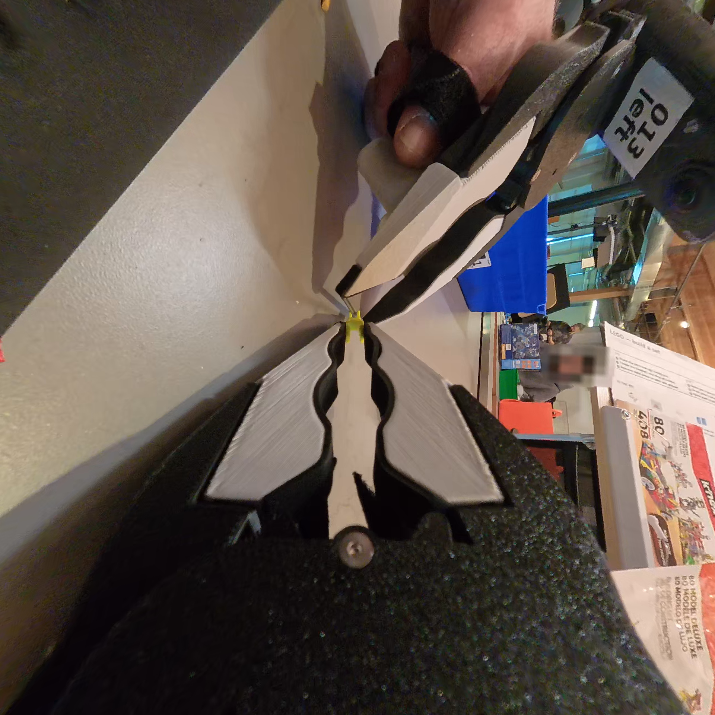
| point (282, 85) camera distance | 13.0 cm |
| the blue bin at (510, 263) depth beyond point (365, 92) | 15.6 cm |
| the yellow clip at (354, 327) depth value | 15.1 cm |
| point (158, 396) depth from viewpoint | 8.4 cm |
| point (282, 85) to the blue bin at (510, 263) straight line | 30.6 cm |
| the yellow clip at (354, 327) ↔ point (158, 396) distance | 9.0 cm |
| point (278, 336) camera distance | 12.4 cm |
